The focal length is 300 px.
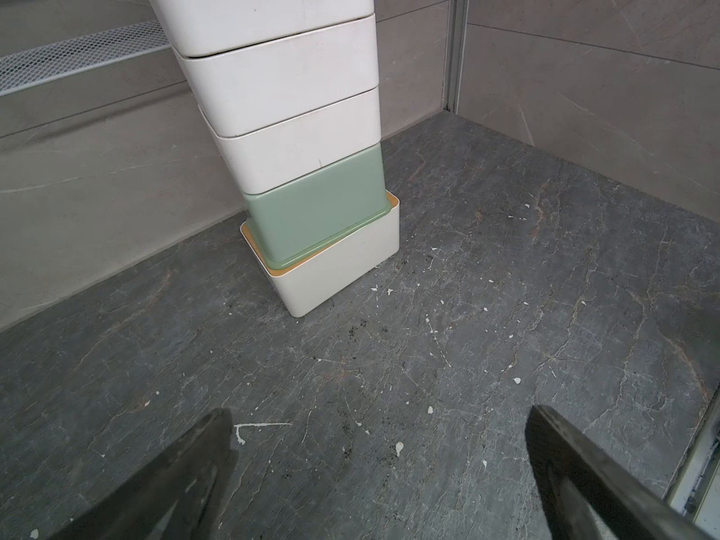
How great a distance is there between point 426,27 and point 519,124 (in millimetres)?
316

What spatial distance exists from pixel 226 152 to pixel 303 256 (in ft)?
0.475

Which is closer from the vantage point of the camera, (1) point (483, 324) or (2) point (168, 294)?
(1) point (483, 324)

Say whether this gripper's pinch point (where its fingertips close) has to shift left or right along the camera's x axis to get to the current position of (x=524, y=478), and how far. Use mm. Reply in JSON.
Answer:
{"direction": "right", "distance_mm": 160}

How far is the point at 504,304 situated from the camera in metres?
0.423

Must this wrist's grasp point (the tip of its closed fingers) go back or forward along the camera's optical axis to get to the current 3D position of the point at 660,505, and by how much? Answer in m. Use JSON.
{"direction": "back", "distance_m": 0.041}

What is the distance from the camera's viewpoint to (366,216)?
1.381 ft

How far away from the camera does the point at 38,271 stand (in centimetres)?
53.9

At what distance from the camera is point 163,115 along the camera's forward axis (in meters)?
0.521

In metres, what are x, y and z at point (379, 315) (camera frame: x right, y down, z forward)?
(0.030, 0.060, 0.441)

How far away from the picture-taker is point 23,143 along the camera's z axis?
452 millimetres

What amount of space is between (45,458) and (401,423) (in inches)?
16.31

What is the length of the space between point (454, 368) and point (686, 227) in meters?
0.468

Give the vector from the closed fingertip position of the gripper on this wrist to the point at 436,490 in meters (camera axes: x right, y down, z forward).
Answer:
(0.071, 0.161, 0.211)

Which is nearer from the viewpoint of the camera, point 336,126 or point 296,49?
point 296,49

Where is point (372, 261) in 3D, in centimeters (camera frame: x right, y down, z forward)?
(2.3, -1.4, 48.2)

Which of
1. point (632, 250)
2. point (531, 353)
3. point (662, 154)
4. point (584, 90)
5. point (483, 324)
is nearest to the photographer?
point (531, 353)

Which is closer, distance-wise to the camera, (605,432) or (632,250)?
(605,432)

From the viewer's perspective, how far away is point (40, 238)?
1.698 ft

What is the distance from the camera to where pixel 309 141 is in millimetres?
315

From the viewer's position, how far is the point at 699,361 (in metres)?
0.339

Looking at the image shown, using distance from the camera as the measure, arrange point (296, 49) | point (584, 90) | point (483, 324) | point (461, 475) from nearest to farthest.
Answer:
point (296, 49)
point (461, 475)
point (483, 324)
point (584, 90)

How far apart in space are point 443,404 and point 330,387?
0.456ft

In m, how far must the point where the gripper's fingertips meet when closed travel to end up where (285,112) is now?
0.275

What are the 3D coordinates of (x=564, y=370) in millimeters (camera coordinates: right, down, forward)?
(252, 114, 357)

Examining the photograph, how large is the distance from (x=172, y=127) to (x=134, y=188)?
0.396ft

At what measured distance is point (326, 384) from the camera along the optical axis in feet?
1.282
